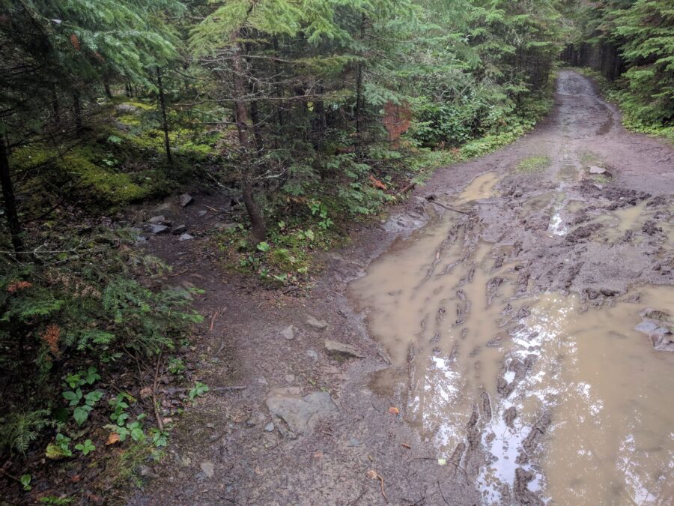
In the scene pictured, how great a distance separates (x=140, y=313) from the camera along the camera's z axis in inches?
178

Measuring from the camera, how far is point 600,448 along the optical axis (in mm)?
4445

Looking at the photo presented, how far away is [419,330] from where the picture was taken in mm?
6902

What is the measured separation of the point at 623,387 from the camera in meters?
5.17

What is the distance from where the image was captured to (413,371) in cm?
598

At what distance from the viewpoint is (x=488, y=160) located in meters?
16.4

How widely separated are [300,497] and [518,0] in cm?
2293

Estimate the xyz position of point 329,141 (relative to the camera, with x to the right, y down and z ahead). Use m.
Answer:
(-0.20, -2.82, 9.60)

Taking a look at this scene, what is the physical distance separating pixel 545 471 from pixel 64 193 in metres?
9.70

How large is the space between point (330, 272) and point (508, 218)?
567 cm

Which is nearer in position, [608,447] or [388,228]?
[608,447]

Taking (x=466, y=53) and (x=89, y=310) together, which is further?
(x=466, y=53)

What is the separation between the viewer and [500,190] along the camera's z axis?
12961 mm

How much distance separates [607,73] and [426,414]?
37.1 metres

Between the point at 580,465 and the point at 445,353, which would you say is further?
the point at 445,353

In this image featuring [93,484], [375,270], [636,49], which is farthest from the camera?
[636,49]

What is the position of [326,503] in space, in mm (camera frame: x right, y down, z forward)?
(-114, 2622, 3979)

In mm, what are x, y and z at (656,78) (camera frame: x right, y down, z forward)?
(14649, -8003, 17406)

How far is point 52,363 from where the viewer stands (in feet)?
12.5

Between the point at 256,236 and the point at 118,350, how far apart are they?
370cm

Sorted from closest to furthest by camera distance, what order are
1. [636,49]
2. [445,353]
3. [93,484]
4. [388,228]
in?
[93,484], [445,353], [388,228], [636,49]

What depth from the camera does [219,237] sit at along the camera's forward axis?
8.31m

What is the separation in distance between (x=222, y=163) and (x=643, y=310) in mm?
10831
